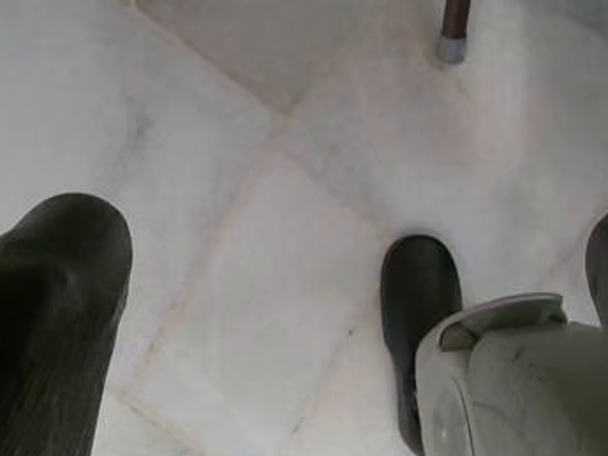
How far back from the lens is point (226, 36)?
Approximately 61.1 cm.

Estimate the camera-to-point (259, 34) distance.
61.1 cm or so.

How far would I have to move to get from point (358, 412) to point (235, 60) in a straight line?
About 32.2 cm.

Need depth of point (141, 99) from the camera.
61.2 cm or so.

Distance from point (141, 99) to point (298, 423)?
Straight line: 31.0 cm.

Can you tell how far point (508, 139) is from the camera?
I'd say 61.5 cm.

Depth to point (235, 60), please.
Point (235, 60) sits about 61.2 cm away.

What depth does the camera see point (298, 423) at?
61.8 cm.

